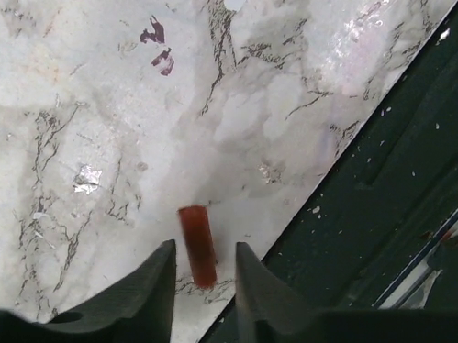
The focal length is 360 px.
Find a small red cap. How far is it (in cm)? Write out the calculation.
Location: (197, 245)
Edges: (186, 249), (213, 244)
Size in the image = √((213 − 186)² + (249 − 244)²) = 27 px
Actual size ≈ 1.3 cm
Depth = focal length × actual size / size in the image = 360 × 1.3 / 27 = 17.3 cm
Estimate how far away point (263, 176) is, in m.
0.160
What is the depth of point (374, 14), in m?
0.140
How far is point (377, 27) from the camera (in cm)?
14.1
